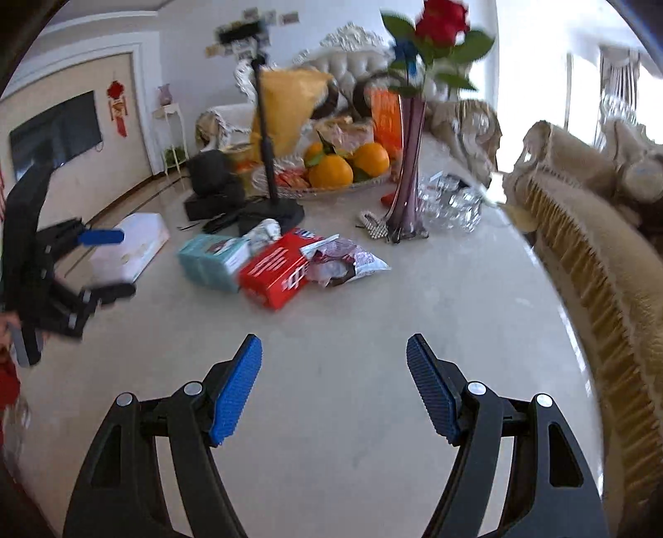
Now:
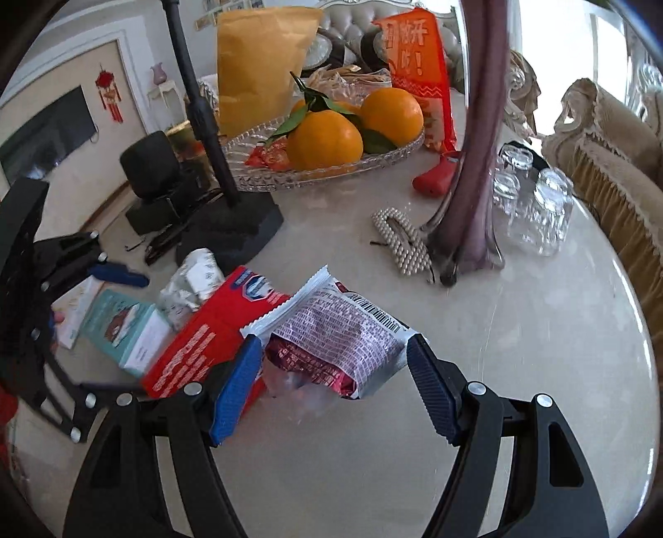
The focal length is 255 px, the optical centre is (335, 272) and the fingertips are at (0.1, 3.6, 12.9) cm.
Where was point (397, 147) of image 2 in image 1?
[372, 177]
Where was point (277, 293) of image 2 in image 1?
[318, 236]
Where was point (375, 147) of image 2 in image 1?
[359, 177]
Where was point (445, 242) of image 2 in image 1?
[393, 224]
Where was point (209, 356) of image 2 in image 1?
[286, 257]
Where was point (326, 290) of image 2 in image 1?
[340, 238]
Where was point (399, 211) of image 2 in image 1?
[371, 212]
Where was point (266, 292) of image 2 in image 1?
[312, 236]
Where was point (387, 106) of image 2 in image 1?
[368, 155]
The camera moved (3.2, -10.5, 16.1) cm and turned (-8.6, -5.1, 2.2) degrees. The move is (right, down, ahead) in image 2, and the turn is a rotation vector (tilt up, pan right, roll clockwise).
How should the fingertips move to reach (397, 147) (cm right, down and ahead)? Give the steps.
In image 1: (372, 177)
Lens distortion: too large to triangulate
Depth by eye ≈ 25.3 cm
Right of the camera ≈ 6.9 cm
Down from the camera ≈ -14.0 cm
From the fingertips = (right, down, depth) - fingertips = (6.9, -14.0, 25.3) - (0.1, 3.6, 12.9) = (6.8, -17.6, 12.4) cm
Between the fingers? no
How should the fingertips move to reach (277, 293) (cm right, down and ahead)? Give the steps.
In image 1: (318, 236)
Lens distortion: small
Corrected for the turn = (318, 236) rotated by (8.6, 5.1, -2.2) degrees = (338, 196)
Shift in y = 196 - 293 = -97 px
Pixels from centre = 196 - 272 = -76 px
Depth = (focal length × move down - pixels from centre × move ahead) / shift = (255 × (-10.5) - (-76) × 16.1) / (-97) = (-2677.5 - (-1223.6)) / (-97) = -1453.9 / (-97) = 15.0 cm
Right of the camera = (x - centre x) × depth / focal length = (277 - 335) × 15.0 / 255 = -3.4 cm
Down from the camera = (y - centre y) × depth / focal length = (293 - 272) × 15.0 / 255 = 1.2 cm
From the fingertips = (right, down, depth) - fingertips = (-3.4, 1.2, 15.0) - (0.1, 3.6, 12.9) = (-3.5, -2.4, 2.1) cm
Between the fingers? no
